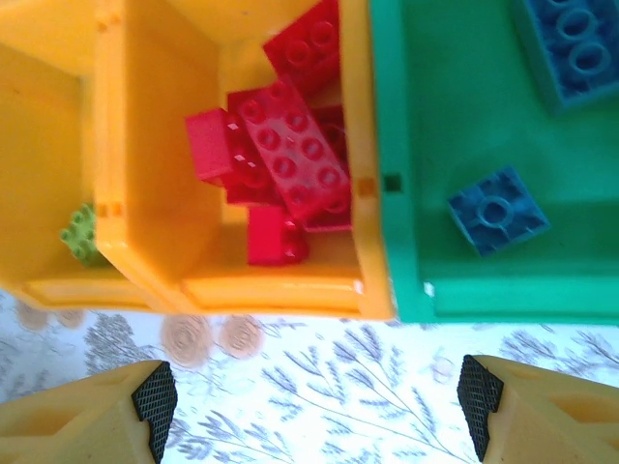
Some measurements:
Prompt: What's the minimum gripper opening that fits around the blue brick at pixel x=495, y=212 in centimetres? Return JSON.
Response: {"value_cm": 3.2}

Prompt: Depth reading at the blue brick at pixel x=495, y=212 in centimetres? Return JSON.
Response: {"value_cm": 16.8}

